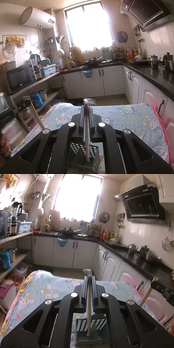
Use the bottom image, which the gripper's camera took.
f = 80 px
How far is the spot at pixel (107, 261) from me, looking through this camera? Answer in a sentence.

The spot at pixel (107, 261) appears at a camera distance of 115.6 centimeters.

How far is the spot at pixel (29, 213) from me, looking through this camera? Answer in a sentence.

The spot at pixel (29, 213) appears at a camera distance of 121.0 centimeters.

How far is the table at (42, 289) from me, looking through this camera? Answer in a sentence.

The table at (42, 289) appears at a camera distance of 40.9 centimeters.

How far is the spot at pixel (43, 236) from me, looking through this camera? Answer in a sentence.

The spot at pixel (43, 236) appears at a camera distance of 131.1 centimeters.

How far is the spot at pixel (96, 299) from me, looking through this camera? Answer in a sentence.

The spot at pixel (96, 299) appears at a camera distance of 7.5 centimeters.

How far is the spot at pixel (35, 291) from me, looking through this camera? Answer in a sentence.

The spot at pixel (35, 291) appears at a camera distance of 37.6 centimeters.

